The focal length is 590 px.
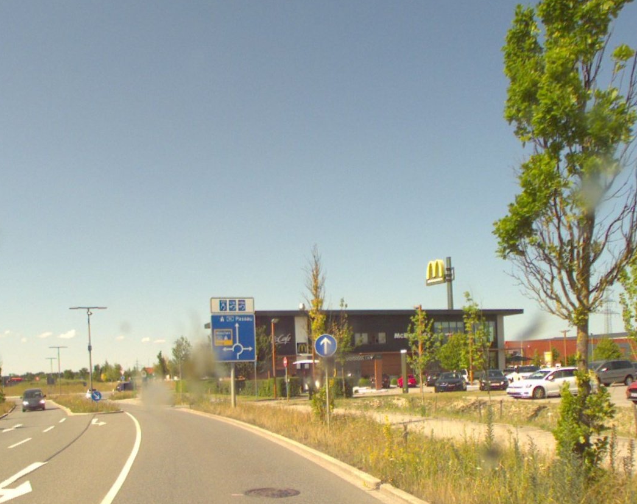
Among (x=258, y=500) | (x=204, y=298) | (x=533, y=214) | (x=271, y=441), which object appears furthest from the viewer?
(x=204, y=298)

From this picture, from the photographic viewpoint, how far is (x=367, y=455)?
10.5 metres

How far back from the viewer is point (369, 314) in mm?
75237

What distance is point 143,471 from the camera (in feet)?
31.7

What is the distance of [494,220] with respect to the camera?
6928mm

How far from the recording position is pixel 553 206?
6.62m

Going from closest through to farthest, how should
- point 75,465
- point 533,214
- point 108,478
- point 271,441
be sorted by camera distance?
point 533,214 → point 108,478 → point 75,465 → point 271,441

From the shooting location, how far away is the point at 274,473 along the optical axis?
9.31 metres

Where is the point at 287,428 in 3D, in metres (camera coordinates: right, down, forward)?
(-0.90, 4.91, 16.36)

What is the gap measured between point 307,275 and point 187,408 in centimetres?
2155

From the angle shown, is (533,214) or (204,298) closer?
(533,214)

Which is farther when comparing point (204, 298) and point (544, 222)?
point (204, 298)

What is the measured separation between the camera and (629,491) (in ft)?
18.2

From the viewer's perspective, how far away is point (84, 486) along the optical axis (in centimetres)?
821

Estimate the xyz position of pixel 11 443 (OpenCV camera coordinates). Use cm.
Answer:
(-906, 543, 1564)

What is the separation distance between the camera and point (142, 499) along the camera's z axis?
7147mm

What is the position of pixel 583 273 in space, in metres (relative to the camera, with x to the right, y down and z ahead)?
(2.71, 0.28, 6.77)

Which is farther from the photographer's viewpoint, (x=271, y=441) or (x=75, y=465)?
(x=271, y=441)

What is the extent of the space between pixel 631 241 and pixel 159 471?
759cm

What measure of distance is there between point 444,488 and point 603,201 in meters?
3.48

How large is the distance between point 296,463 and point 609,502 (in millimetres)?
5929

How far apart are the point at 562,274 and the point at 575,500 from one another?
2.41m

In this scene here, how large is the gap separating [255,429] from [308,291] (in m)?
5.50
